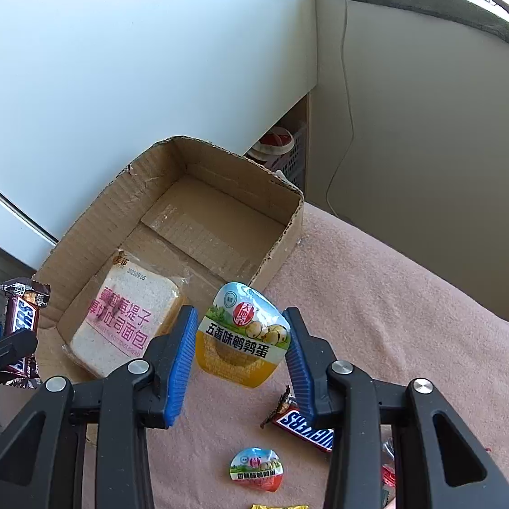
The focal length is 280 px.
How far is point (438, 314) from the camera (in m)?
0.200
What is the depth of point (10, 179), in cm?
19.5
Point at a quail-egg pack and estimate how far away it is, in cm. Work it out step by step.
Location: (242, 334)
Edge pixels: (204, 316), (283, 360)
Apparent size = √((283 − 204)² + (360 − 316)²) = 90 px
Actual size ≈ 3.6 cm
Depth = focal length × actual size / apparent size = 280 × 3.6 / 90 = 11.2 cm
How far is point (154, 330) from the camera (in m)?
0.197
